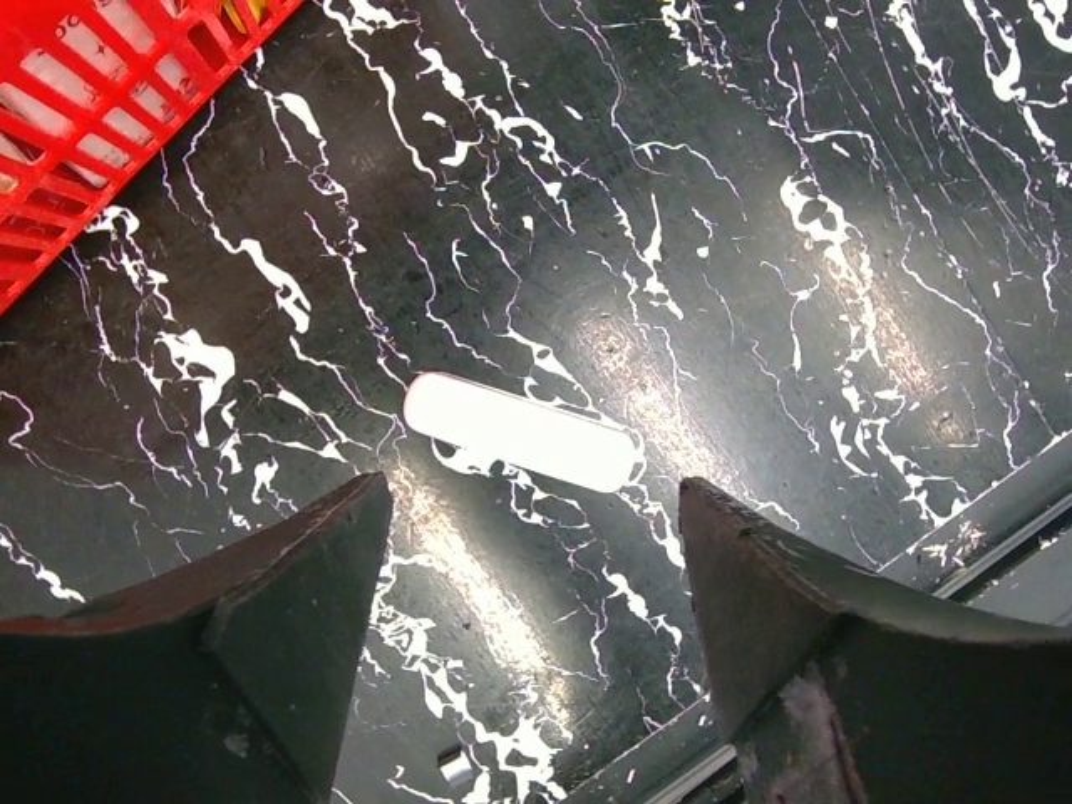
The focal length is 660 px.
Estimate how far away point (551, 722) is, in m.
0.34
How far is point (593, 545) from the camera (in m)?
0.34
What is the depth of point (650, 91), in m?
0.33
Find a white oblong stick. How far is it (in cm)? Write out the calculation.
Pixel: (538, 436)
Edges: (405, 397), (633, 466)
Size in the image = √((633 − 405)² + (466 − 397)²) = 238 px
True size ≈ 10.5 cm
Depth = focal length × true size ÷ size in the image = 660 × 10.5 ÷ 238 = 29.1 cm
